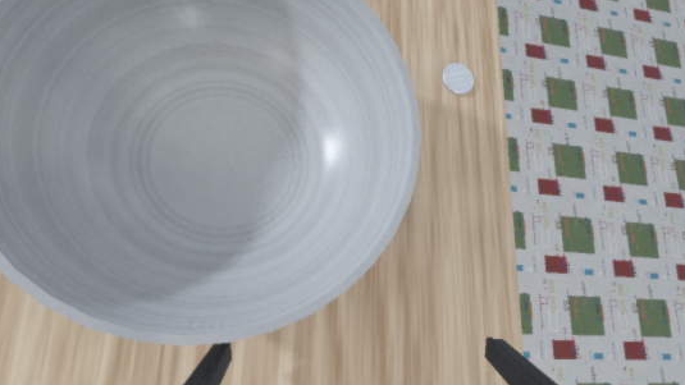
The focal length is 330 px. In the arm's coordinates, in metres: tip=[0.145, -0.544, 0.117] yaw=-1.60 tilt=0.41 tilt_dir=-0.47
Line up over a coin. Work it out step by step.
Coin: pixel (457, 78)
Going straight down, the gripper lands at: (342, 338)
Offset right in the picture ≈ 0.070 m
Offset up in the picture ≈ 0.141 m
Picture right, in the arm's axes = (cos(yaw), sin(yaw)) = (cos(-1.60), sin(-1.60)) = (-0.029, -1.000)
Picture up, in the arm's axes = (-sin(yaw), cos(yaw)) = (1.000, -0.029)
Move = offset right × picture right + offset up × picture up = 0.070 × (-0.029, -1.000) + 0.141 × (1.000, -0.029) = (0.139, -0.074) m
Target = tip + move = (0.145, -0.544) + (0.139, -0.074) = (0.284, -0.618) m
Length of the move = √(0.139² + (-0.074)²) = 0.157 m
Lined up already (within 0.02 m)? 0.157 ≥ 0.02, so no
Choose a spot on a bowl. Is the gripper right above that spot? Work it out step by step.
Bowl: pixel (179, 156)
Going straight down, the gripper lands at: (342, 338)
Offset right in the picture ≈ -0.076 m
Offset up in the picture ≈ 0.084 m
Picture right, in the arm's axes = (cos(yaw), sin(yaw)) = (cos(-1.60), sin(-1.60)) = (-0.029, -1.000)
Picture up, in the arm's axes = (-sin(yaw), cos(yaw)) = (1.000, -0.029)
Move = offset right × picture right + offset up × picture up = -0.076 × (-0.029, -1.000) + 0.084 × (1.000, -0.029) = (0.086, 0.074) m
Target = tip + move = (0.145, -0.544) + (0.086, 0.074) = (0.231, -0.470) m
Length of the move = √(0.086² + 0.074²) = 0.113 m
Lined up (within 0.02 m)? 0.113 ≥ 0.02, so no
